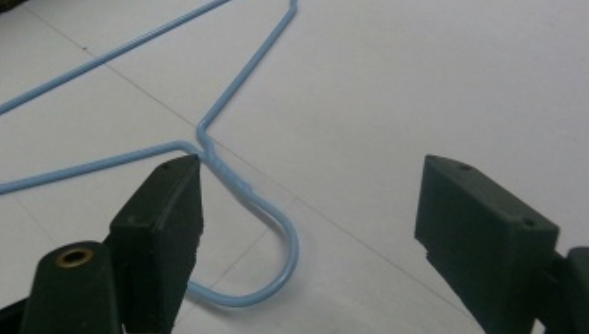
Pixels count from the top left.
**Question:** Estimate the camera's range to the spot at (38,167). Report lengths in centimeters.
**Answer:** The camera is 20.2 cm from the spot at (38,167).

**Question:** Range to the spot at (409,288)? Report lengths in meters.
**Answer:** The camera is 0.162 m from the spot at (409,288).

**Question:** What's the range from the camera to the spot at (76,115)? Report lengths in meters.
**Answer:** Roughly 0.224 m.

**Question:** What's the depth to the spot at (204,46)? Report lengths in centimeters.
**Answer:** About 25.9 cm.

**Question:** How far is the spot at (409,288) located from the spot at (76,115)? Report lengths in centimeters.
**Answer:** Around 20.6 cm, point to point.

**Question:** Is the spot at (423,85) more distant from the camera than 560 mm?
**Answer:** nope

